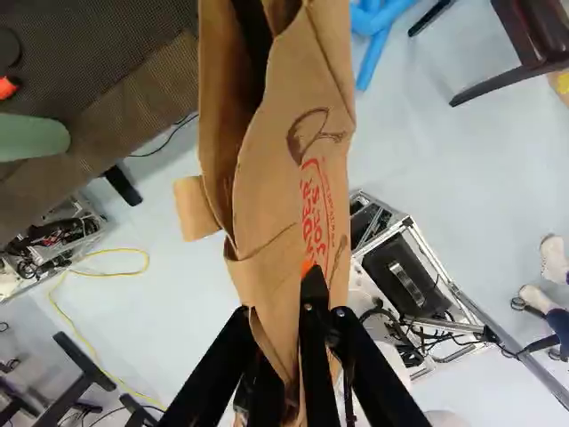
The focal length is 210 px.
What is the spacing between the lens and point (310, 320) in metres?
0.118

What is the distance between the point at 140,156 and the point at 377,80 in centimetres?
119.5

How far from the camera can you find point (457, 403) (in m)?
1.522

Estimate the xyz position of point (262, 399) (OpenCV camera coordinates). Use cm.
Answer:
(-1.2, 7.0, 8.2)

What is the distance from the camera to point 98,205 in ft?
3.768

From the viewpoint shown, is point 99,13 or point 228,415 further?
point 228,415

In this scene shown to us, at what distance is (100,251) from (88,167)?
107.9 centimetres

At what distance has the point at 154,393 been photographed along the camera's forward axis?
160.1 centimetres

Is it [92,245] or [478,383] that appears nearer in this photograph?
[92,245]

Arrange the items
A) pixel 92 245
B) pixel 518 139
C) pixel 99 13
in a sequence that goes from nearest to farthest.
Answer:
1. pixel 99 13
2. pixel 518 139
3. pixel 92 245

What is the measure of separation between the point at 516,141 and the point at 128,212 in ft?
6.641

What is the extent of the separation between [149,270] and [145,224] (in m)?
0.295

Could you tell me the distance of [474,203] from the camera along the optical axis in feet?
3.582

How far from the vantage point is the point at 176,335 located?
1.411 meters

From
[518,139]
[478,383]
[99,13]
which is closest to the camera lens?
[99,13]

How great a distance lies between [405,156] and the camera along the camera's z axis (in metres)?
1.031

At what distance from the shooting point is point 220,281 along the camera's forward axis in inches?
50.07

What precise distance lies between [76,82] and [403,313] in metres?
0.986

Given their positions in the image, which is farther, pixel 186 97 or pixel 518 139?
pixel 518 139

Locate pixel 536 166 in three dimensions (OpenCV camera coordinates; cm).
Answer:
(122.6, -27.5, 102.9)

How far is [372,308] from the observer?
1.757 feet

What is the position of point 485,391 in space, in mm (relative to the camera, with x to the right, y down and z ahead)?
(1409, 1248, 1485)

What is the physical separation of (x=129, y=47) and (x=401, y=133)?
1.029 meters
